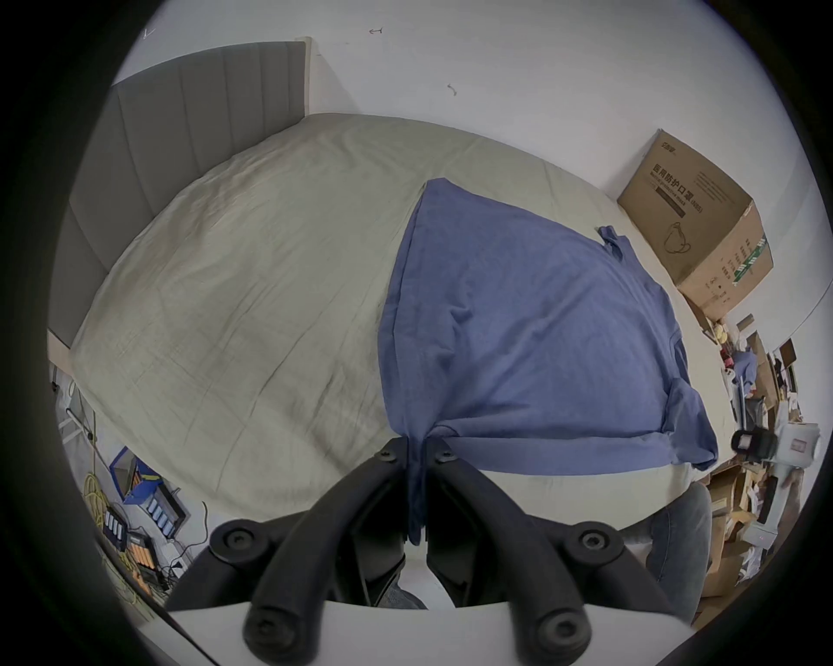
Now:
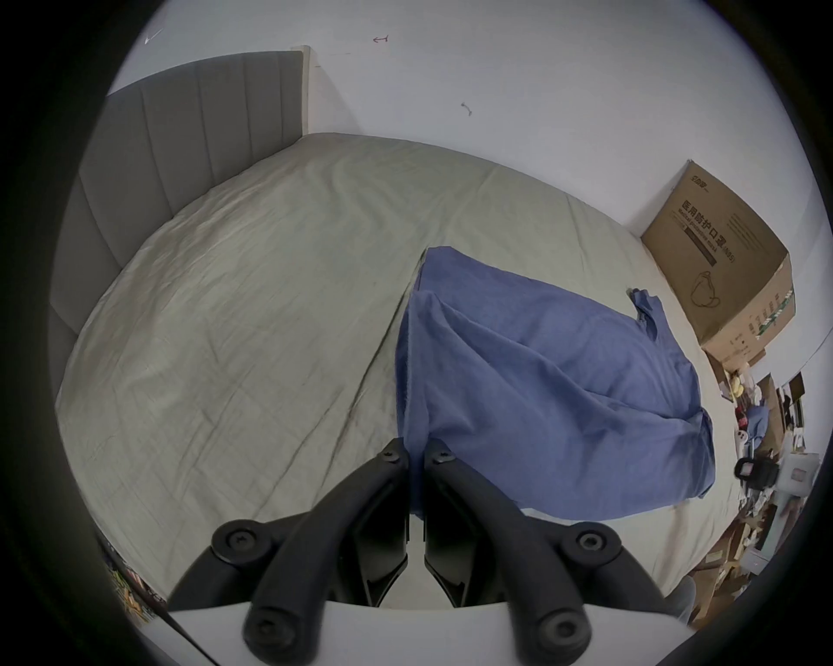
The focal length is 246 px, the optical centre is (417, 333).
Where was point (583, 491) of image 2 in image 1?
[566, 339]
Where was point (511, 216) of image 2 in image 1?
[491, 170]
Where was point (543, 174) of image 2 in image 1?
[522, 144]
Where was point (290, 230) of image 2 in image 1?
[317, 174]
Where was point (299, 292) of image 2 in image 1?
[333, 206]
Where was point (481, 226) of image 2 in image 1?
[466, 174]
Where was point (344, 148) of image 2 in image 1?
[347, 123]
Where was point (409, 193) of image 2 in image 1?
[408, 153]
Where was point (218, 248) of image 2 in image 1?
[257, 187]
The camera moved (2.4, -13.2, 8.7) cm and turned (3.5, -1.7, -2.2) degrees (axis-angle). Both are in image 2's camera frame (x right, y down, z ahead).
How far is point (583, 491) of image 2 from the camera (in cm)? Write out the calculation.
Same point in image 1: (566, 339)
Lens distortion: too large to triangulate
Depth ~ 18.2 cm
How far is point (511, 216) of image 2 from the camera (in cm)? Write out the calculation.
Same point in image 1: (491, 170)
Lens distortion: too large to triangulate
Depth ~ 45.6 cm
